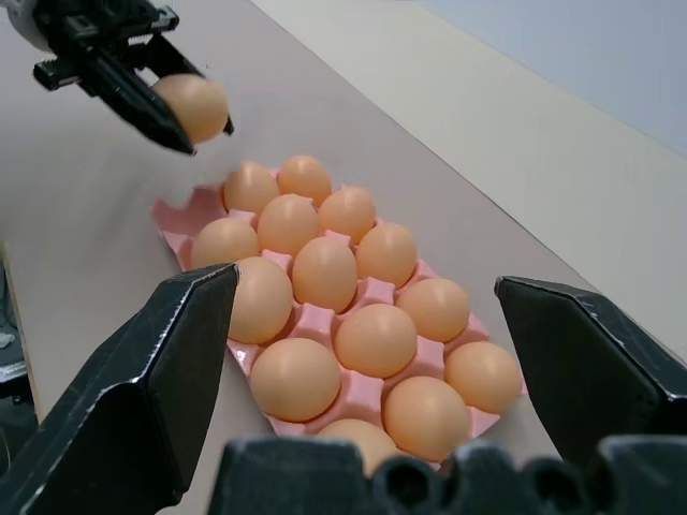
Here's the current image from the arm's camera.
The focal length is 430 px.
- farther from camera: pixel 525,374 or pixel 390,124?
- pixel 390,124
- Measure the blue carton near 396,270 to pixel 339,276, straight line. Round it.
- not in view
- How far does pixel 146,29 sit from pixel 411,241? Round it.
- 21 cm
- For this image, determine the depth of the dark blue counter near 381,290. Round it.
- dark blue counter not found
